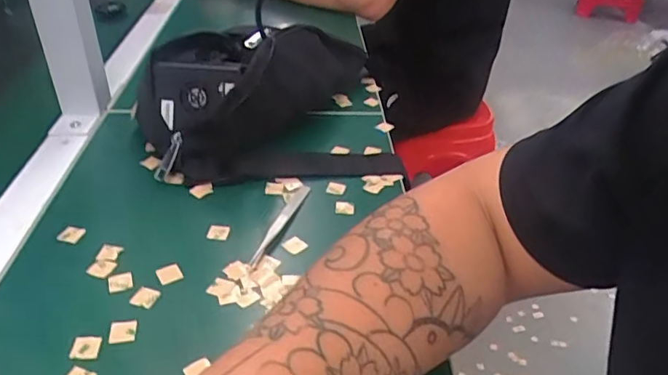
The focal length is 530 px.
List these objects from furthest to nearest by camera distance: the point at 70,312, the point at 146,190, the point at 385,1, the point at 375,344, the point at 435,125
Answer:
the point at 435,125 > the point at 385,1 > the point at 146,190 > the point at 70,312 > the point at 375,344

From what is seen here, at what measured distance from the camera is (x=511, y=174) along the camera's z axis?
323mm

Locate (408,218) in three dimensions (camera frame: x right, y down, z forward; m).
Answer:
(0.044, 0.018, 0.313)

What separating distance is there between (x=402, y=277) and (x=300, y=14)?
78.7 centimetres

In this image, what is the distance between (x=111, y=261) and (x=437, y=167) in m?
1.018

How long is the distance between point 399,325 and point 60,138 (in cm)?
41.7

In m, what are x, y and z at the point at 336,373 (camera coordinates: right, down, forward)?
(0.001, 0.088, 0.252)

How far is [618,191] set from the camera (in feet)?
0.831

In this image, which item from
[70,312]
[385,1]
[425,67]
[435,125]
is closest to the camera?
[70,312]

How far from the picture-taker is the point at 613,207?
0.840 ft

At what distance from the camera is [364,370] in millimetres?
261

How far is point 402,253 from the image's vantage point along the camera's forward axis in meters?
0.295

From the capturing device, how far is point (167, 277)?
377 millimetres

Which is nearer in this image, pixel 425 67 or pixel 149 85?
pixel 149 85

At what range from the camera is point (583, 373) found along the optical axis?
117.8 cm

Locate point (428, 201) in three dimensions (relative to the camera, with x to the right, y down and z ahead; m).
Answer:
(0.057, 0.009, 0.326)

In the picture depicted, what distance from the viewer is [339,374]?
0.253 metres

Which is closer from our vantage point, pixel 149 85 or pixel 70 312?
pixel 70 312

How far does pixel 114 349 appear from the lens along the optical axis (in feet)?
1.071

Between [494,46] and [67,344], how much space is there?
1.105 meters

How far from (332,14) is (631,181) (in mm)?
848

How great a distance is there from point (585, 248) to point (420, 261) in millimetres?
84
